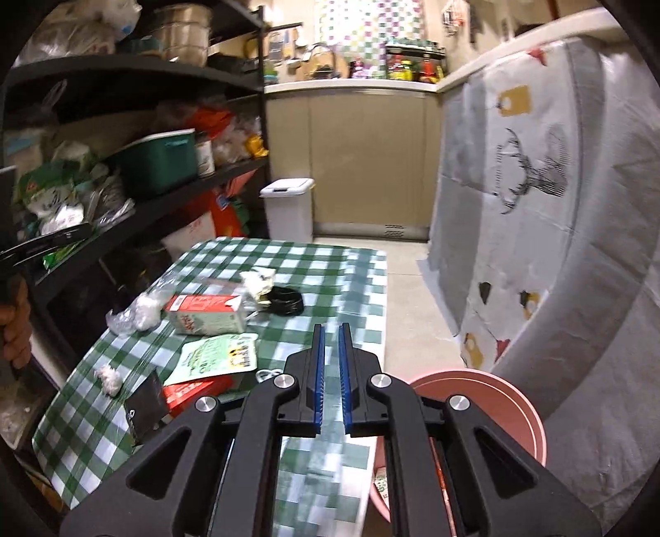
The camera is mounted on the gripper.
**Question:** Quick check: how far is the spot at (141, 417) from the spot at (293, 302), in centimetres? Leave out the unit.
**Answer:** 26.8

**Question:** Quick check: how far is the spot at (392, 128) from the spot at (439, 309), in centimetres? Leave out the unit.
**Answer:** 81.5

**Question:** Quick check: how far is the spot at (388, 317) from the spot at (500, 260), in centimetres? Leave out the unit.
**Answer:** 44.0

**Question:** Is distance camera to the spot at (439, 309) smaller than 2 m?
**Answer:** yep

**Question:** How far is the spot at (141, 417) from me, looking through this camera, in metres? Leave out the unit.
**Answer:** 0.191

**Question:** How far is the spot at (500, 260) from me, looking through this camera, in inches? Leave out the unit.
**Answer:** 18.5

